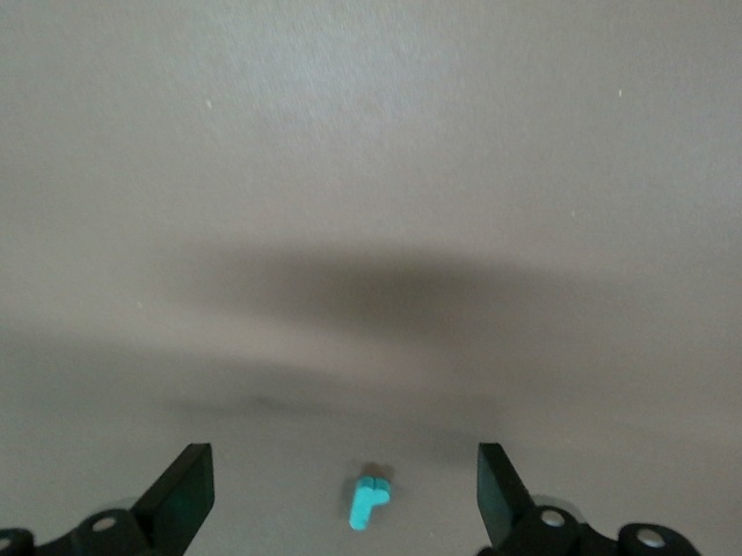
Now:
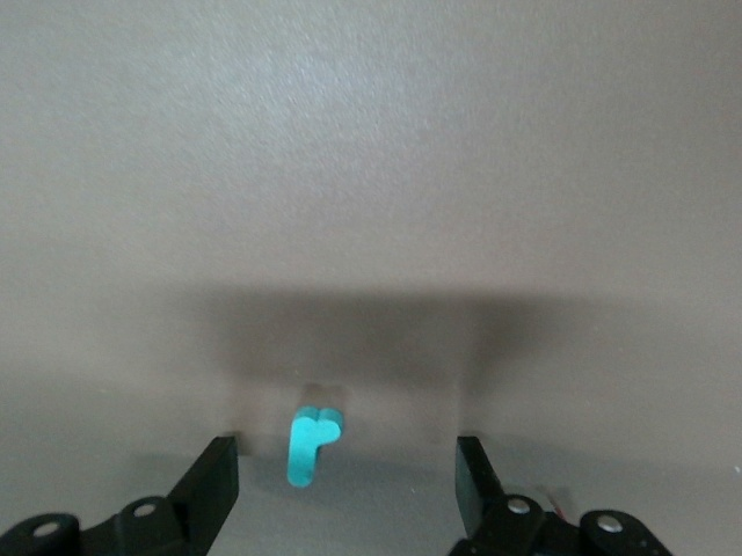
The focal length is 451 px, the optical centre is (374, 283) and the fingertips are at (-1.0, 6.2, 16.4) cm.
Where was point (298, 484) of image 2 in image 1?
[356, 528]
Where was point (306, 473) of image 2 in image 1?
[363, 521]
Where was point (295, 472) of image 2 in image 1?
[355, 520]
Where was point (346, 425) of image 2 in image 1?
[393, 492]
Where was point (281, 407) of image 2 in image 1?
[346, 476]
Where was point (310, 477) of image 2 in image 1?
[365, 523]
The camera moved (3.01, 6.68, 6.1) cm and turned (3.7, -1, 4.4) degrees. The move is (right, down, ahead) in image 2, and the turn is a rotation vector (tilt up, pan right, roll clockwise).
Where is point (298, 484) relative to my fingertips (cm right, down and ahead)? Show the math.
Match in image 1: (356, 528)
Lens distortion: small
Corrected for the turn = (356, 528) rotated by (-3.7, 1, -4.4) degrees = (384, 567)
Disparity in x = 384 − 298 = 86 px
Pixels from centre = 384 − 374 = 10 px
Depth = (focal length × move right − pixels from centre × move ahead) ÷ disparity = (451 × 3.01 − 10 × 6.1) ÷ 86 = (1357.51 − 61) ÷ 86 = 1296.51 ÷ 86 = 15.1 cm
Right of the camera = (x − centre x) × depth ÷ focal length = (298 − 374) × 15.1 ÷ 451 = -2.5 cm
Down from the camera = (y − centre y) × depth ÷ focal length = (484 − 283) × 15.1 ÷ 451 = 6.7 cm
Offset = (right, down, depth) − fingertips = (-2.5, 6.7, 15.1) − (-1.0, 6.2, 16.4) = (-1.5, 0.5, -1.3) cm
Between the fingers? yes
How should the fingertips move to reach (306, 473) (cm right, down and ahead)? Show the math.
Match in image 1: (363, 521)
Lens distortion: small
Corrected for the turn = (363, 521) rotated by (-3.7, 1, -4.4) degrees = (391, 559)
Disparity in y = 559 − 473 = 86 px
Pixels from centre = 559 − 283 = 276 px
Depth = (focal length × move down − pixels from centre × move ahead) ÷ disparity = (451 × 6.68 − 276 × 6.1) ÷ 86 = (3012.68 − 1683.6) ÷ 86 = 1329.08 ÷ 86 = 15.5 cm
Right of the camera = (x − centre x) × depth ÷ focal length = (306 − 374) × 15.5 ÷ 451 = -2.3 cm
Down from the camera = (y − centre y) × depth ÷ focal length = (473 − 283) × 15.5 ÷ 451 = 6.5 cm
Offset = (right, down, depth) − fingertips = (-2.3, 6.5, 15.5) − (-1.0, 6.2, 16.4) = (-1.3, 0.3, -0.9) cm
Between the fingers? yes
